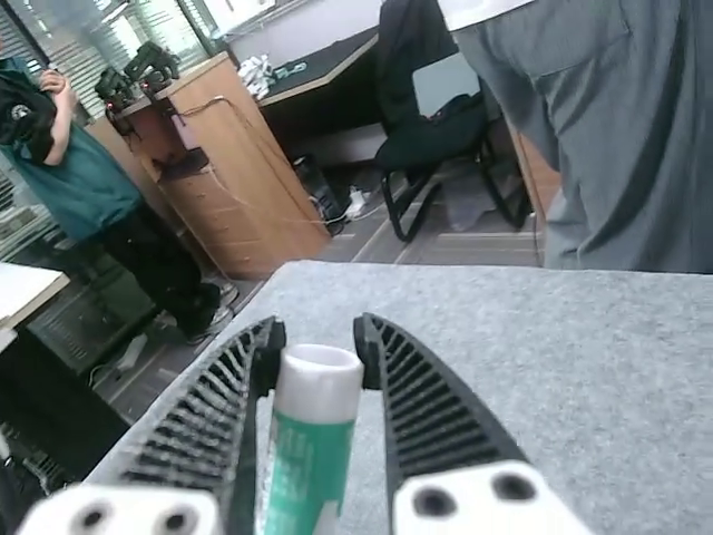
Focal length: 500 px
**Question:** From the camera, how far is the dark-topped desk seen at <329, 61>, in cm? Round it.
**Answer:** 204 cm

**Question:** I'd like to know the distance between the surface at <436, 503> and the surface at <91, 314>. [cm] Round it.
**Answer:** 256 cm

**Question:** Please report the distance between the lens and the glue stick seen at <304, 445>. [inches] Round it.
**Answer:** 5 in

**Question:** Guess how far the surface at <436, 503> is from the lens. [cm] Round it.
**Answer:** 8 cm

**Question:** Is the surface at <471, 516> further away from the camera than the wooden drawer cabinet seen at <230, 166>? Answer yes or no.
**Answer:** no

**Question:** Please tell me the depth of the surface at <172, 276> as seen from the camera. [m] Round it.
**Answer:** 2.04 m

